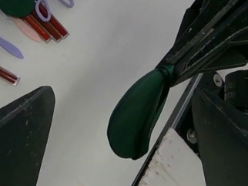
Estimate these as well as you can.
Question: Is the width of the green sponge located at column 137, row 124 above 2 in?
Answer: nope

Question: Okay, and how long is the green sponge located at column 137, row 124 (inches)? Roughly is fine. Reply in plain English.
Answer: It measures roughly 2 in.

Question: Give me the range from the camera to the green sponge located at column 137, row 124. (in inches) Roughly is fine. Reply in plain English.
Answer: Looks like 6 in.

